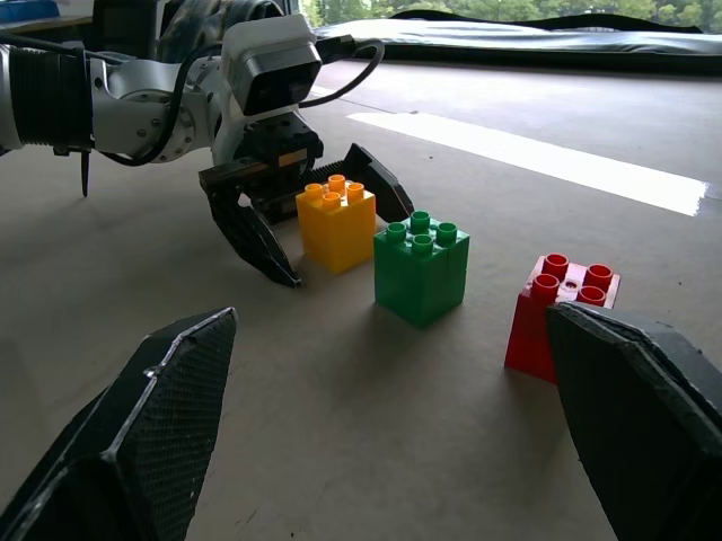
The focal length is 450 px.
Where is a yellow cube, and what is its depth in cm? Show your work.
Location: (336, 211)
Edges: (332, 176), (345, 270)
Size in pixels = √((345 - 332)² + (270 - 176)²) = 95 px
Physical size ≈ 5.2 cm
Depth = focal length × physical size / size in pixels = 450 × 5.2 / 95 = 24.6 cm
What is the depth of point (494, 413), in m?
0.169
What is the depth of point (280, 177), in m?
0.273
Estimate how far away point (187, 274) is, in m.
0.259
